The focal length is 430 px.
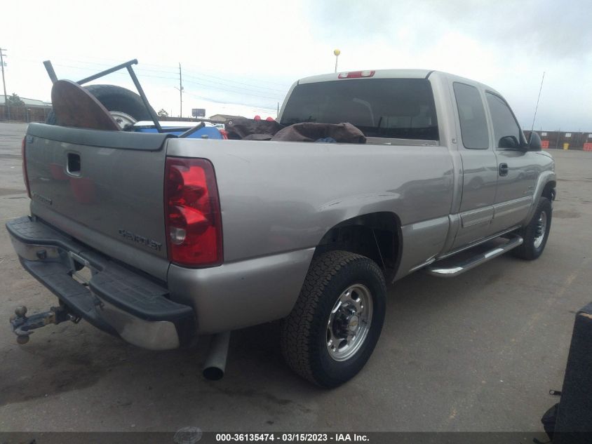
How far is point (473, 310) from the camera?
391 cm

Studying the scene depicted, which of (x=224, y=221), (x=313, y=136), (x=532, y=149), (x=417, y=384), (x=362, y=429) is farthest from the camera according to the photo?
(x=532, y=149)

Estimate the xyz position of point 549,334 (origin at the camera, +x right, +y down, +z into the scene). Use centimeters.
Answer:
(205, 91, 347)

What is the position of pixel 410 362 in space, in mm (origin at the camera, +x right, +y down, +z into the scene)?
(803, 981, 3003)

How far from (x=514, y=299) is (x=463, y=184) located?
1.53 meters

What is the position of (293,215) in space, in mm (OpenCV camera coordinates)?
(-12, -32, 2137)

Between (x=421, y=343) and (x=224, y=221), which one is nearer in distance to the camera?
(x=224, y=221)

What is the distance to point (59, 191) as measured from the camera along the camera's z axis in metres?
2.62

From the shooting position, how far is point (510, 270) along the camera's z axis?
509 centimetres

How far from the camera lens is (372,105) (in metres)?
3.75

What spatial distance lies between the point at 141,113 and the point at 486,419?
13.4 ft

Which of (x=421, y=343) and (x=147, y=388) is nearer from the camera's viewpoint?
(x=147, y=388)

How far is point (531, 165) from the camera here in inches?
185

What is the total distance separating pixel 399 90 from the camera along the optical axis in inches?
143

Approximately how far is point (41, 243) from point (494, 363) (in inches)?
123

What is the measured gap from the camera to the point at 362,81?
12.7 feet

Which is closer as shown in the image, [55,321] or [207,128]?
[55,321]

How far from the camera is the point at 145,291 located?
2.02 metres

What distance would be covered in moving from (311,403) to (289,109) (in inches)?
116

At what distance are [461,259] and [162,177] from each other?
318 cm

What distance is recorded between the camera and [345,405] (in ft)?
8.26

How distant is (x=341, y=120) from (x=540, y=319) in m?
2.49

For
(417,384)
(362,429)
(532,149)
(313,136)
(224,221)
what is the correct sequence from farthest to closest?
(532,149) > (313,136) > (417,384) > (362,429) > (224,221)
